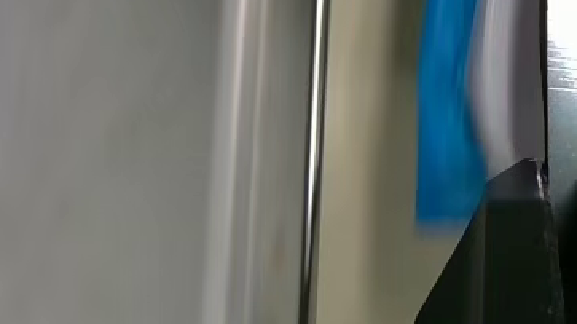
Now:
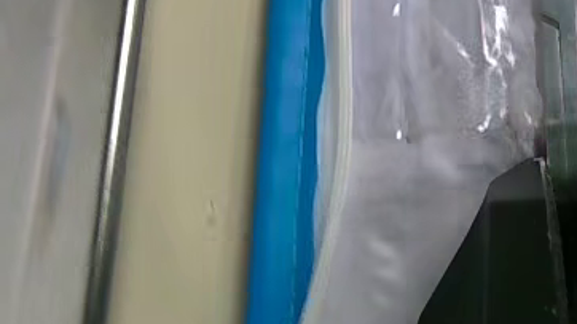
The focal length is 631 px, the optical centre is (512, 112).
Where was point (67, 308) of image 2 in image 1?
[267, 17]
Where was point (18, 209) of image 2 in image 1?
out of view
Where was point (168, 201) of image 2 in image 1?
out of view
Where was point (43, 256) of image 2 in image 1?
out of view
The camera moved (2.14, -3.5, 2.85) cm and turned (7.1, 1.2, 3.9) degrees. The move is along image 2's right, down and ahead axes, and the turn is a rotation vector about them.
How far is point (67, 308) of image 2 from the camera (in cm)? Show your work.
Match in image 1: (267, 17)
Lens distortion: too large to triangulate
Depth ≈ 11.0 cm
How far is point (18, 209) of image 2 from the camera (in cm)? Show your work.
Match in image 1: out of view, so can't triangulate
Depth ≈ 11.7 cm
